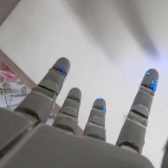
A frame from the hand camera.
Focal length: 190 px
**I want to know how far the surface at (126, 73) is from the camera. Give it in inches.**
10.1 in

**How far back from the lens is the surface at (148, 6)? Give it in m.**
0.173 m

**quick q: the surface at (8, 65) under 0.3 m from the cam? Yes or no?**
No

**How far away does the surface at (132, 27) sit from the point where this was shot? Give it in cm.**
20.0 cm

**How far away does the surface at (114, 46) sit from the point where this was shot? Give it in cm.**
23.5 cm

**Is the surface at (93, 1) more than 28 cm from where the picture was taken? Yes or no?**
No

